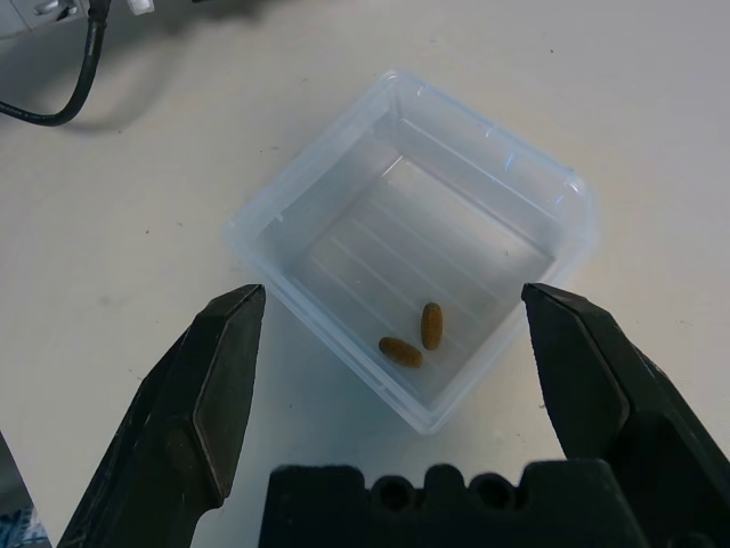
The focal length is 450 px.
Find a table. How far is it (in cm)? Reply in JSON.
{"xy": [137, 171], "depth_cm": 23.9}
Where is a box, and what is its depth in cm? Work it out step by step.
Location: (416, 247)
Edges: (322, 338), (514, 136)
Size in the image = sqrt((514 - 322)**2 + (338 - 136)**2) = 279 px
Physical size ~ 11.1 cm
Distance = focal length * physical size / size in the image = 450 * 11.1 / 279 = 17.9 cm
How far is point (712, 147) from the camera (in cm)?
19.3
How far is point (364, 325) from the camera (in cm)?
18.4
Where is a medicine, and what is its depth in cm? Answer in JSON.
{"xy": [432, 327], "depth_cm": 17.5}
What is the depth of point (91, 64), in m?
0.246
